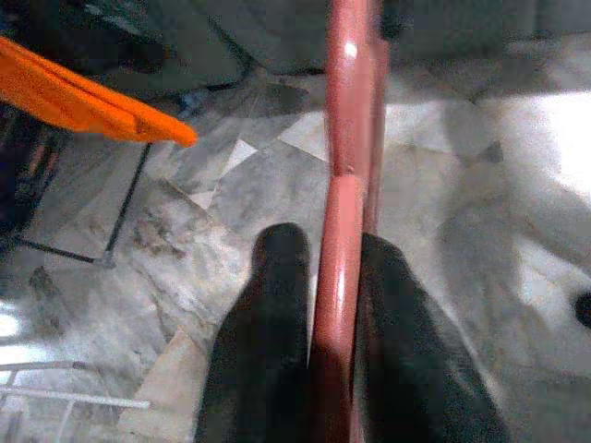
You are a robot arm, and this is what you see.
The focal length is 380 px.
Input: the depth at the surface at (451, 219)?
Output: 80.6 cm
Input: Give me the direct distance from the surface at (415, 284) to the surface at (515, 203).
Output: 81.8 cm
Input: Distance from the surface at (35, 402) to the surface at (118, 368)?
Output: 32.4 cm
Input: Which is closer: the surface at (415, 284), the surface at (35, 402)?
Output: The surface at (415, 284)
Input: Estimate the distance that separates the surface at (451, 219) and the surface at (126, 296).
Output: 92.4 cm
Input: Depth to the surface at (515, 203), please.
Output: 76.6 cm
